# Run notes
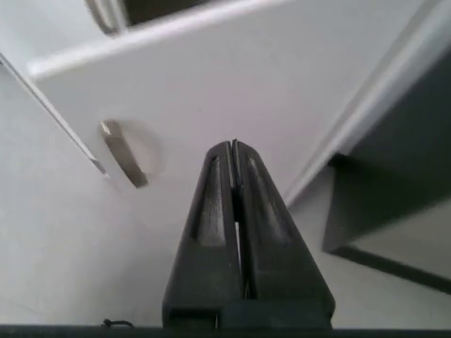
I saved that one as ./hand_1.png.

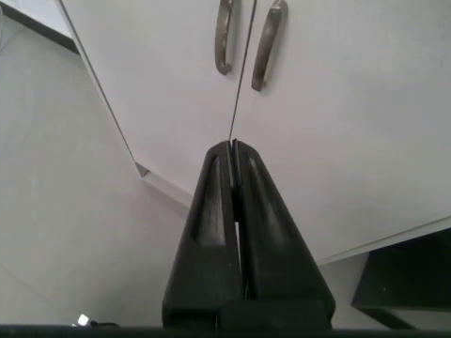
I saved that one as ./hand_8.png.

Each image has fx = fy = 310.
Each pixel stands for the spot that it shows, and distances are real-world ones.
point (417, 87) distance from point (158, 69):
320 millimeters.
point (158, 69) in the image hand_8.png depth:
438 millimeters.
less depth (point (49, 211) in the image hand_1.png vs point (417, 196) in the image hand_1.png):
Point (417, 196) in the image hand_1.png.
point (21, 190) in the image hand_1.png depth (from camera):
1030 millimeters.
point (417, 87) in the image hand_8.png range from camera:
264 millimeters.
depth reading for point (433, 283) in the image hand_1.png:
935 millimeters.
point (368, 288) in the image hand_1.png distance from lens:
954 millimeters.
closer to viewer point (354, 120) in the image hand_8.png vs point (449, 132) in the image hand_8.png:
Point (449, 132) in the image hand_8.png.
